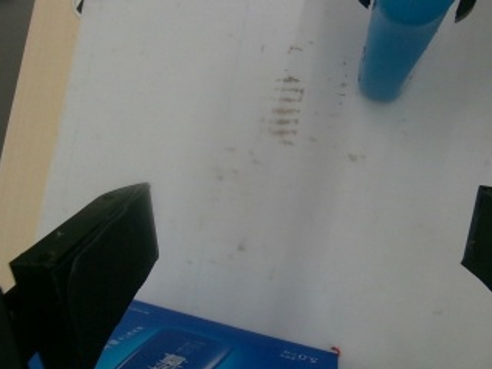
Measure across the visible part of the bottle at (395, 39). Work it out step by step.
True span ≈ 4.3 cm
Edges: (369, 24), (421, 54)
Span in pixels = √((421 - 369)² + (54 - 24)²) = 60 px
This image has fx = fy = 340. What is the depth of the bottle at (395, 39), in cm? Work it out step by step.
Distance = focal length × true span / span in pixels = 340 × 4.3 / 60 = 24.4 cm
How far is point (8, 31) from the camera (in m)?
1.281
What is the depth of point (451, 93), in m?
0.318
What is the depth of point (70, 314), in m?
0.060
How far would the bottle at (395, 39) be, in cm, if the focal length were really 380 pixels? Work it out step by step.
Distance = focal length × true span / span in pixels = 380 × 4.3 / 60 = 27.2 cm
